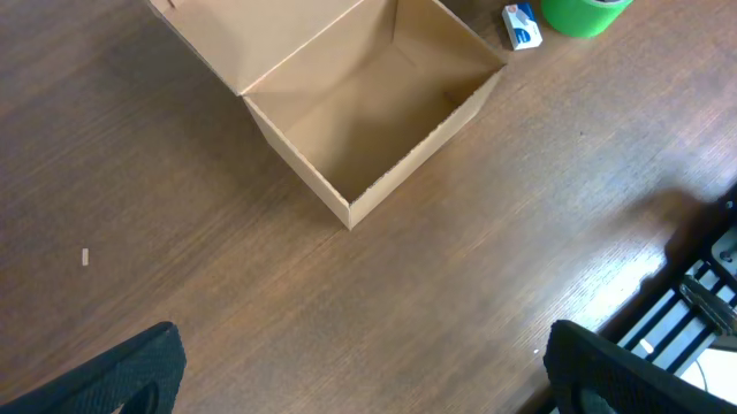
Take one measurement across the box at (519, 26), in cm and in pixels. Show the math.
True span ≈ 3.4 cm
Edge pixels: (508, 30), (535, 21)
Apparent span = √((535 - 508)² + (30 - 21)²) = 28 px
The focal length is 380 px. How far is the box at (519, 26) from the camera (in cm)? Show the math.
Distance from the camera = focal length · true span / apparent span = 380 · 3.4 / 28 = 46.1 cm
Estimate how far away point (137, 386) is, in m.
0.08
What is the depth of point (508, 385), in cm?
36.4
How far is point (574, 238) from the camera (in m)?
0.40
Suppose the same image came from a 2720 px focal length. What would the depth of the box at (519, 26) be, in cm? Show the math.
Distance from the camera = focal length · true span / apparent span = 2720 · 3.4 / 28 = 330.3 cm
